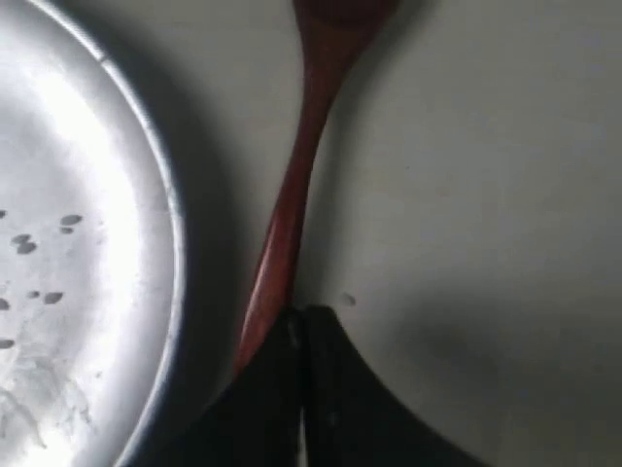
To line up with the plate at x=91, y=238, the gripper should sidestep left.
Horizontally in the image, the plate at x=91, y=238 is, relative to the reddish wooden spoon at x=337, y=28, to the left.
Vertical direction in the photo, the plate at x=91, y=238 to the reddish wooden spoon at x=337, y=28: up.
